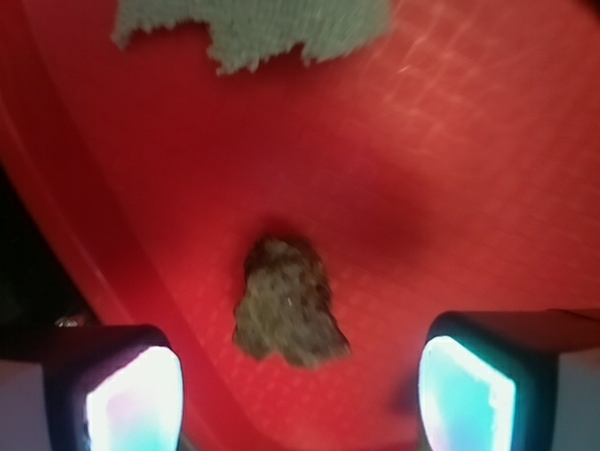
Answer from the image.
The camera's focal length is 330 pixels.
**What is the distance between the camera and the spot at x=96, y=278? Tell me briefly.**
It's about 100 mm away.

**How far back from the lens is the rock? Tell me briefly.**
About 86 mm from the camera.

**I want to know how far the spot at x=590, y=176 is from the camera. Tell me briefly.**
Approximately 96 mm.

